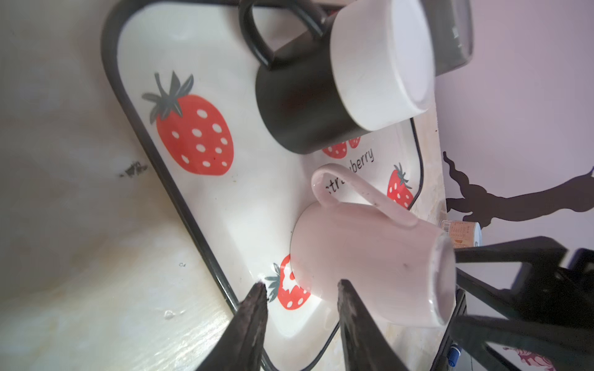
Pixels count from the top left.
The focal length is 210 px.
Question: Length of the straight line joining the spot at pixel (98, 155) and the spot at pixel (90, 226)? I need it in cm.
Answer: As the crow flies, the spot at pixel (98, 155) to the spot at pixel (90, 226) is 3.4 cm.

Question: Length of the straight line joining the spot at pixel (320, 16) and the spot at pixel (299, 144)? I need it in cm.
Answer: As the crow flies, the spot at pixel (320, 16) to the spot at pixel (299, 144) is 8.0 cm.

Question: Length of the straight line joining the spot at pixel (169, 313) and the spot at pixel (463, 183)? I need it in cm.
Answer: As the crow flies, the spot at pixel (169, 313) to the spot at pixel (463, 183) is 64.8 cm.

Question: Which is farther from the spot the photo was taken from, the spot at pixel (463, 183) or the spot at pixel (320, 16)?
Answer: Of the pair the spot at pixel (463, 183) and the spot at pixel (320, 16), the one farther out is the spot at pixel (463, 183).

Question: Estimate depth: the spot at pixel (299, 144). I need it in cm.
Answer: Seen from the camera, the spot at pixel (299, 144) lies at a depth of 17.0 cm.

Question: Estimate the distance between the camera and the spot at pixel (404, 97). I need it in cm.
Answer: The camera depth at the spot at pixel (404, 97) is 10.8 cm.

